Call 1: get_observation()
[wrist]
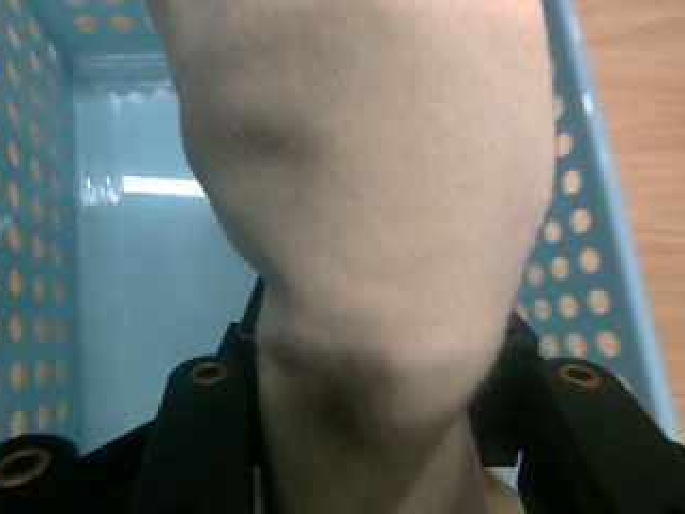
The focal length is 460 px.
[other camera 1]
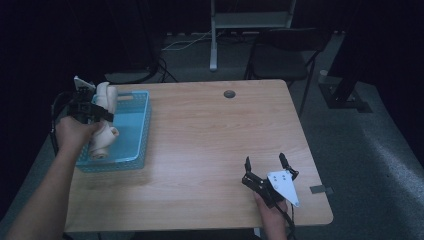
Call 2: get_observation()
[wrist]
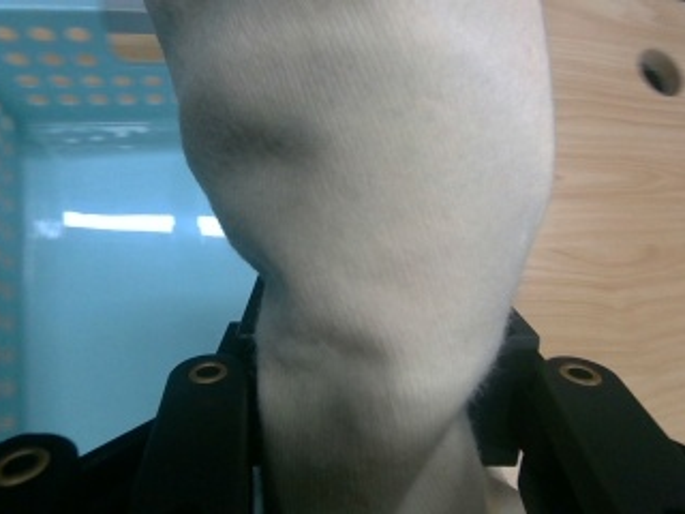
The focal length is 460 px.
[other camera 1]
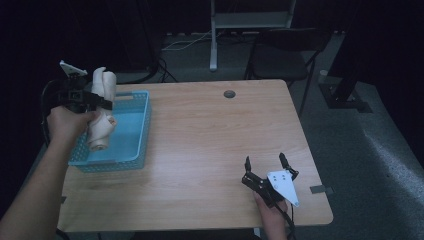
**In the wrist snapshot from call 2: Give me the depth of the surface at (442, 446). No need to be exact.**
7 centimeters.

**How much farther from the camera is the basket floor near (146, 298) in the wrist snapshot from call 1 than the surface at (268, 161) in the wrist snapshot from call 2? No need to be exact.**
15 centimeters.

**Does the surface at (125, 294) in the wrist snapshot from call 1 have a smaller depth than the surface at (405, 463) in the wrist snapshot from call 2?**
No.

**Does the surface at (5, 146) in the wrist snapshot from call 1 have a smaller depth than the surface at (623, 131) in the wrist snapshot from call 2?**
Yes.

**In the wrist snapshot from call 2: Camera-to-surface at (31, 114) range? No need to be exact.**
25 centimeters.

